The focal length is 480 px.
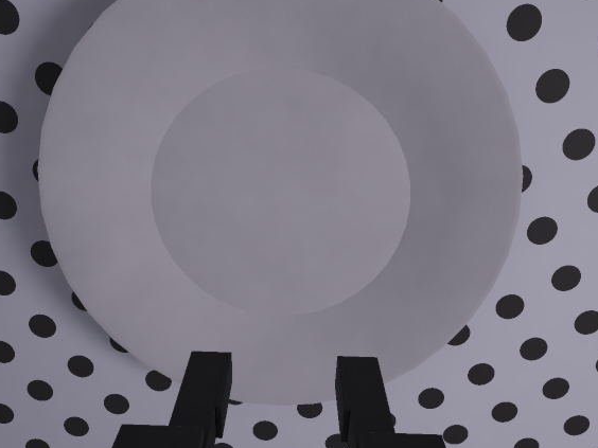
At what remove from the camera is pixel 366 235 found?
0.269 meters

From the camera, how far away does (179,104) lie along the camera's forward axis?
243mm

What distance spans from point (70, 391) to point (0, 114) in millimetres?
178

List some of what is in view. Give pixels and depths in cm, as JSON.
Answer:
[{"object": "plate", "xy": [280, 174], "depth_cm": 25.7}]

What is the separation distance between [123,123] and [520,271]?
0.770ft

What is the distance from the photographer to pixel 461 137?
9.47 inches

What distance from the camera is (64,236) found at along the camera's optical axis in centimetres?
25.3

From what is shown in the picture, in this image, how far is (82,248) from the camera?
258 mm

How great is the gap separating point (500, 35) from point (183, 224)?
0.624ft

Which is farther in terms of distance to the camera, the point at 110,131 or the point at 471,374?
the point at 471,374

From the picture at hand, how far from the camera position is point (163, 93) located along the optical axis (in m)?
0.238

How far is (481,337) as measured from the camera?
0.297 metres

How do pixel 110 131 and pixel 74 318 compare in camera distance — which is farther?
pixel 74 318

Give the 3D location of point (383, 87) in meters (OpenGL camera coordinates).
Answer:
(0.042, 0.068, -0.238)

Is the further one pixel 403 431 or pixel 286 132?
pixel 403 431

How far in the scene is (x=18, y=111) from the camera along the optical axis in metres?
0.249

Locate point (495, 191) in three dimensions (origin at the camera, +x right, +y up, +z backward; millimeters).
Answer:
(100, 17, -246)

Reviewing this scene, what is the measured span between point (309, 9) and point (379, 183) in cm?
9.4
